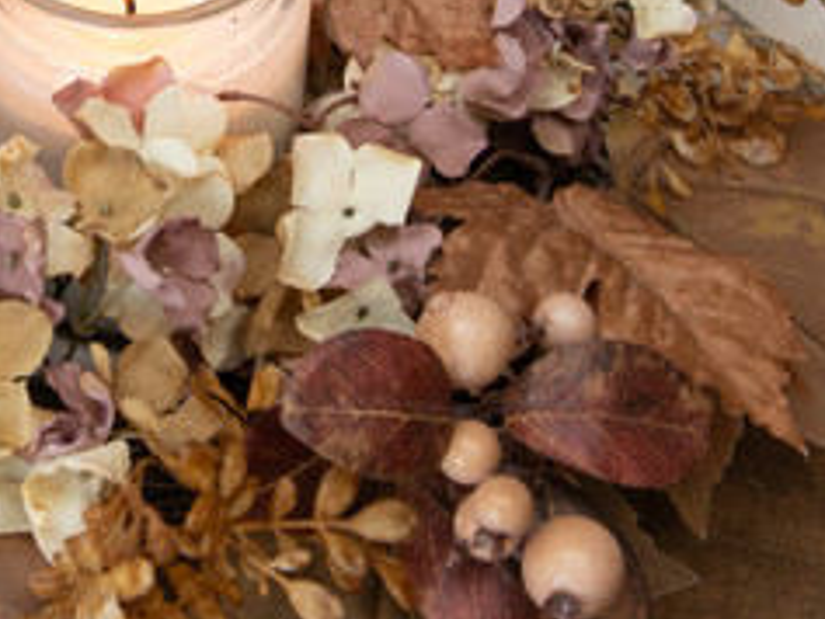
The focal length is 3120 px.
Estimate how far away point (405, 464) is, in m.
0.765
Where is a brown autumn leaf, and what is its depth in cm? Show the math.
Location: (628, 286)
Opposite edges: (419, 193), (795, 363)
Size in pixels = sqrt((795 - 419)^2 + (363 - 193)^2) = 413 px
Physical size ≈ 10.6 cm
Depth = focal length * physical size / size in pixels = 3120 * 10.6 / 413 = 80.1 cm
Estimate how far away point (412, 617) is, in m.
0.777
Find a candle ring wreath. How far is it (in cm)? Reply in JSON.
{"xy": [182, 262], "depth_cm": 77.3}
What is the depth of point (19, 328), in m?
0.769
